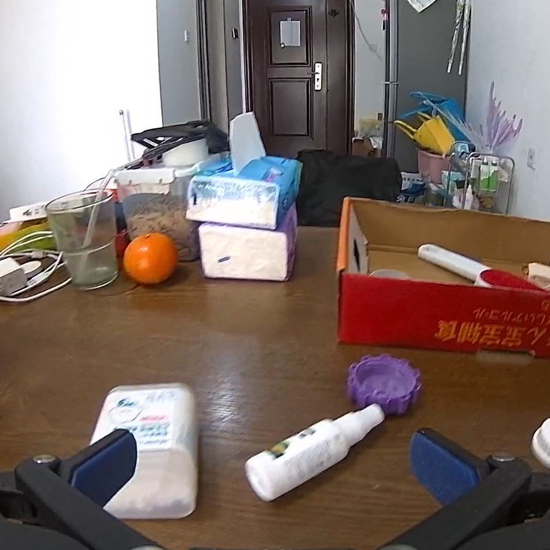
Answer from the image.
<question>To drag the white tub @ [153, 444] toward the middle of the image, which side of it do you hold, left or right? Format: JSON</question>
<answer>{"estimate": "right"}</answer>
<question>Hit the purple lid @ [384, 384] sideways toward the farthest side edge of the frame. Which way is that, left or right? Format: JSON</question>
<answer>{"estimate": "left"}</answer>
